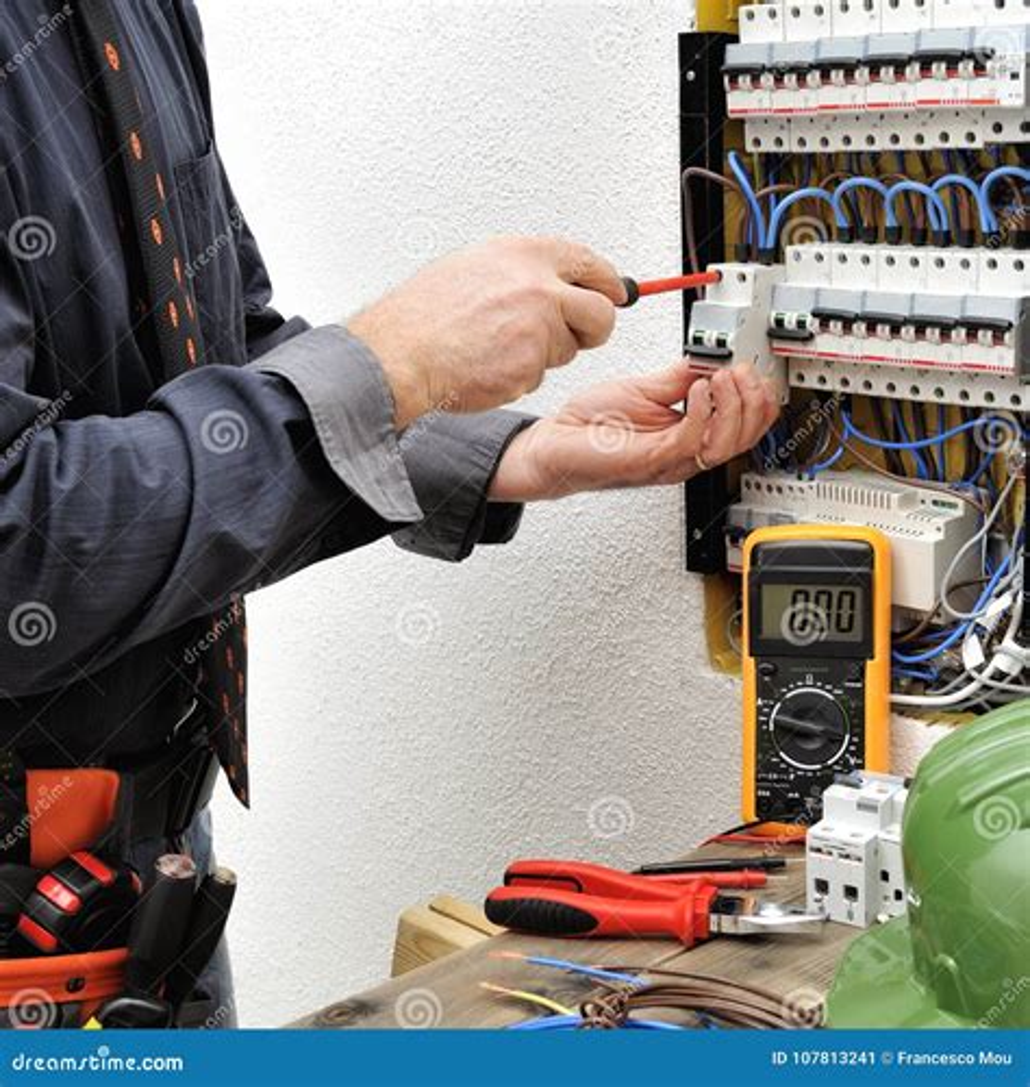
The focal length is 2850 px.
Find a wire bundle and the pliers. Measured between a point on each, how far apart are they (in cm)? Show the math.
Wire bundle: at (661, 996), depth ≈ 150.4 cm
Pliers: at (635, 905), depth ≈ 161.2 cm
Difference in the image plane ≈ 3.6 cm
Depth difference = 161.2 - 150.4 = 10.8 cm
Total distance = √(difference in the image plane² + depth difference²) = √(3.6² + 10.8²) = 11.4 cm
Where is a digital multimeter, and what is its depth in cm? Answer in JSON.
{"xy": [813, 664], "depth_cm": 180.7}
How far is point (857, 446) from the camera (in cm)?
188.9
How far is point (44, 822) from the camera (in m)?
1.539
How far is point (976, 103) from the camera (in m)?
1.710
